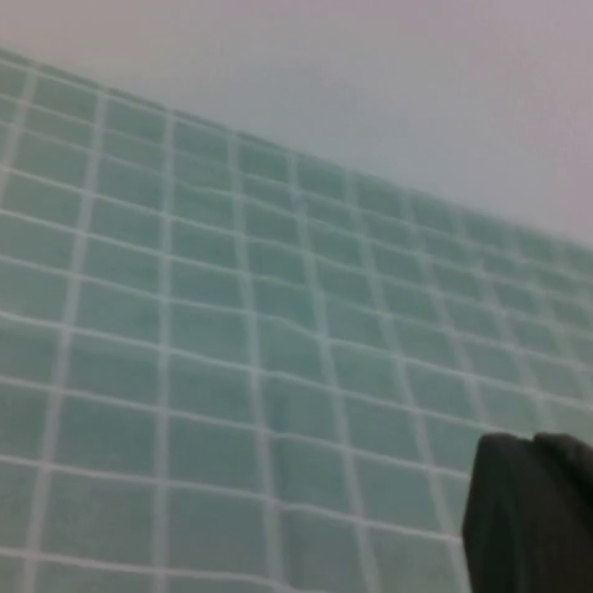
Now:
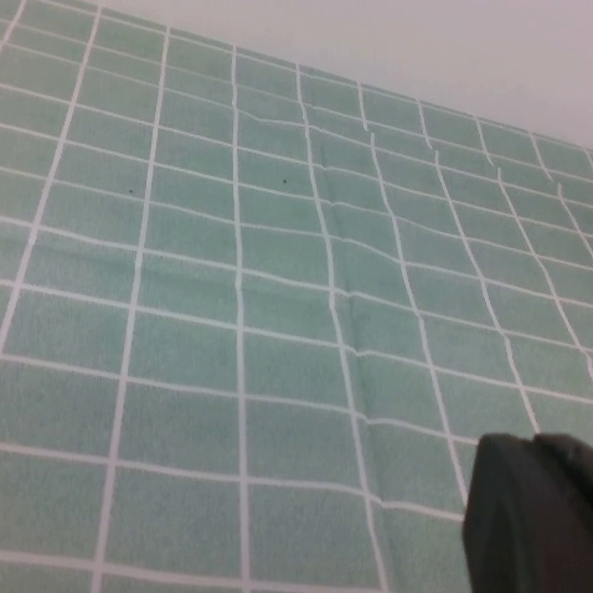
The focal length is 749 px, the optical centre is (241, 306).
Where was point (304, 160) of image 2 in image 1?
[234, 231]
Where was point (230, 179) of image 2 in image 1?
[159, 251]
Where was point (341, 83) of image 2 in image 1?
[275, 150]
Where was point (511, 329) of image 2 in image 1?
[425, 408]
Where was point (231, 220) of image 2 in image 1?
[159, 295]
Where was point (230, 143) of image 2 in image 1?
[161, 212]
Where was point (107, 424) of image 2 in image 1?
[21, 520]
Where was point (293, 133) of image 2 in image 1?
[224, 202]
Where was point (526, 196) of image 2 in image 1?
[446, 270]
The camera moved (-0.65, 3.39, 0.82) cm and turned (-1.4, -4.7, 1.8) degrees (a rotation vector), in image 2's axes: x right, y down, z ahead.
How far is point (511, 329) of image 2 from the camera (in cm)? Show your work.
In image 1: (425, 408)
Lens distortion: small
Without the rotation = (425, 408) rotated by (1.4, 4.7, -1.8) degrees = (494, 385)
Shift in y = 385 - 329 = 56 px
Pixels from centre = 385 - 306 = 79 px
Depth = (focal length * move down - pixels from centre * move ahead) / shift = (749 * 3.39 - 79 * 0.82) / 56 = (2539.11 - 64.78) / 56 = 2474.33 / 56 = 44.2 cm
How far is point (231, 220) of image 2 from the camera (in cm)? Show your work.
In image 1: (159, 295)
Lens distortion: small
Without the rotation = (159, 295) rotated by (1.4, 4.7, -1.8) degrees = (220, 278)
Shift in y = 278 - 220 = 58 px
Pixels from centre = 278 - 306 = -28 px
Depth = (focal length * move down - pixels from centre * move ahead) / shift = (749 * 3.39 - (-28) * 0.82) / 58 = (2539.11 - (-22.96)) / 58 = 2562.07 / 58 = 44.2 cm
